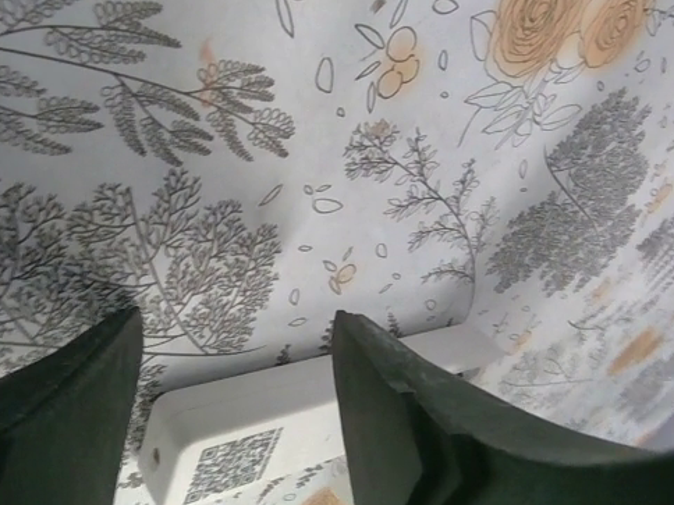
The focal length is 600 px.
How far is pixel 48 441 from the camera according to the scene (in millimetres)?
81

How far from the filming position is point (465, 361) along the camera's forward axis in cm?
23.8

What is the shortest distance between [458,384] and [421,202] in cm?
9.8

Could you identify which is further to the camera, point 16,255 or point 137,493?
point 137,493

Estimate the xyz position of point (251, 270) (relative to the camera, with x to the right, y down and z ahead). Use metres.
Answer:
(-0.024, 0.005, 0.162)

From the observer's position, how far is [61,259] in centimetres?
12.1

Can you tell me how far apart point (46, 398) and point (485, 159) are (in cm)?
15.7

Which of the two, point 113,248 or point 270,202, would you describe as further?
point 270,202

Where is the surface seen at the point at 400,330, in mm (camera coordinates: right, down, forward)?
(23, 30, 235)

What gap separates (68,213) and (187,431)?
71mm

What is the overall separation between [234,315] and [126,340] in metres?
0.040

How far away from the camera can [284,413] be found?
177mm

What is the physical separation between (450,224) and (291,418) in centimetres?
8.5

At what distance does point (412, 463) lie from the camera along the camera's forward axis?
0.293ft

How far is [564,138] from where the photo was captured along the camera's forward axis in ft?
0.738

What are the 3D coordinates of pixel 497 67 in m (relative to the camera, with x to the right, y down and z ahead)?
(0.044, -0.052, 0.178)

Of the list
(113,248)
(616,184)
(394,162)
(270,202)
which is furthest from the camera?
(616,184)

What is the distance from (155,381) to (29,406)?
0.086 meters

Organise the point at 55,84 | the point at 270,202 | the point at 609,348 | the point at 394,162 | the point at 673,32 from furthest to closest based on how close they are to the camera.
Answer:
the point at 609,348 > the point at 673,32 > the point at 394,162 > the point at 270,202 > the point at 55,84

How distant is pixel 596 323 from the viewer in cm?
38.4

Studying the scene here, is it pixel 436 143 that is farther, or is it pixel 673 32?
pixel 673 32

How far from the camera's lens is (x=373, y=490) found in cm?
11.2

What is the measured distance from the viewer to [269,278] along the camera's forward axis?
16.9cm
